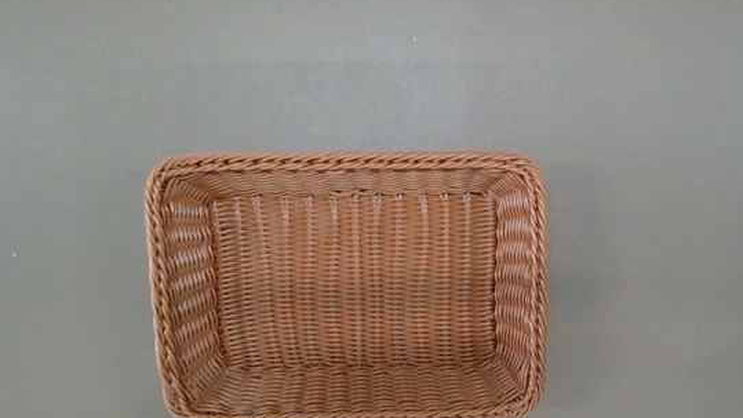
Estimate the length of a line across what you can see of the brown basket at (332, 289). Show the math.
Real size ≈ 32.2 cm
Edge pixels: (153, 292), (544, 287)
Size in pixels = √((544 − 153)² + (292 − 287)²) = 391 px
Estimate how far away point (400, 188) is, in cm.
49.7
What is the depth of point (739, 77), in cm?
51.6
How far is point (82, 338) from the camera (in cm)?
52.4
